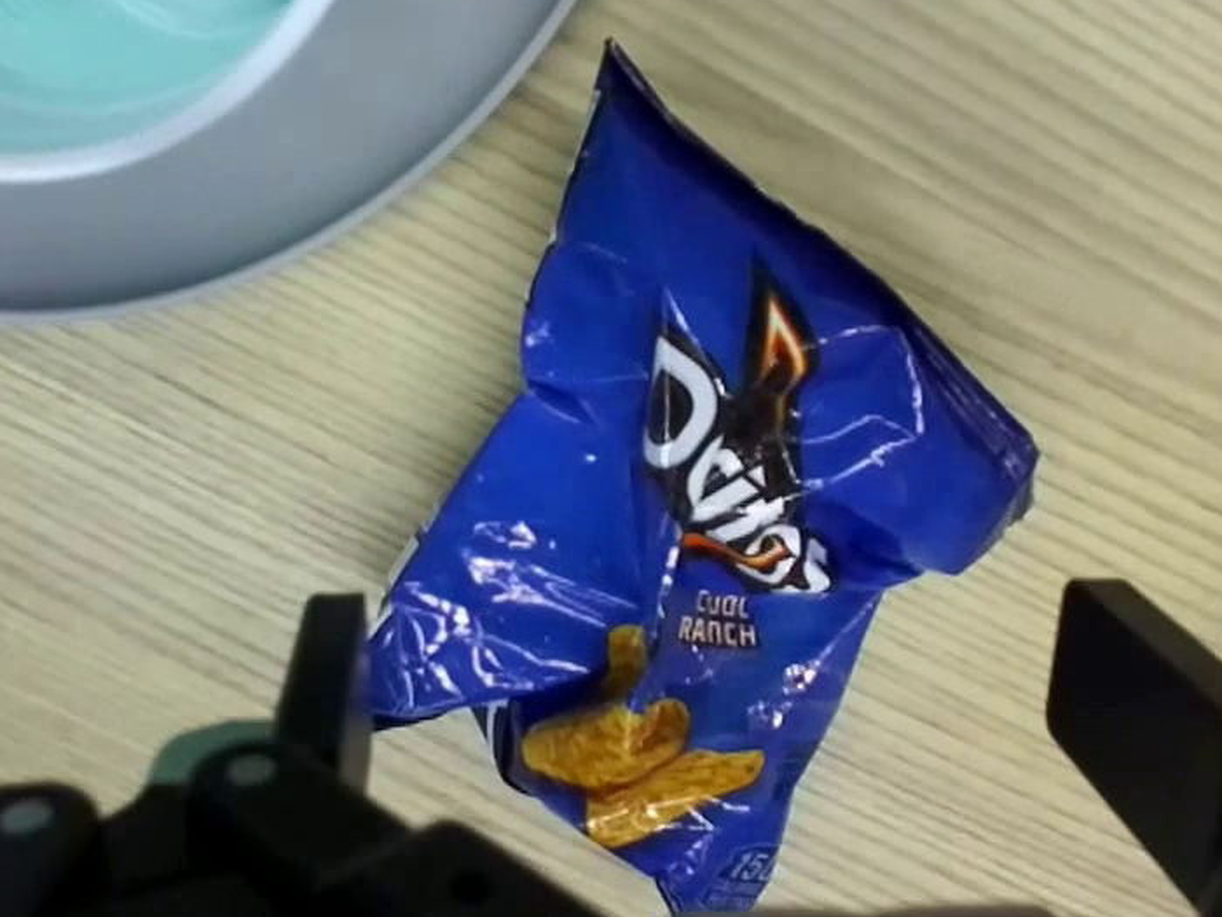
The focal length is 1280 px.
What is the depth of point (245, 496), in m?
0.288
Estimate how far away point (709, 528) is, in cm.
22.6
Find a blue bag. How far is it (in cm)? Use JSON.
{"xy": [751, 456], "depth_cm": 22.2}
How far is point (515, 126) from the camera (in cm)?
26.0
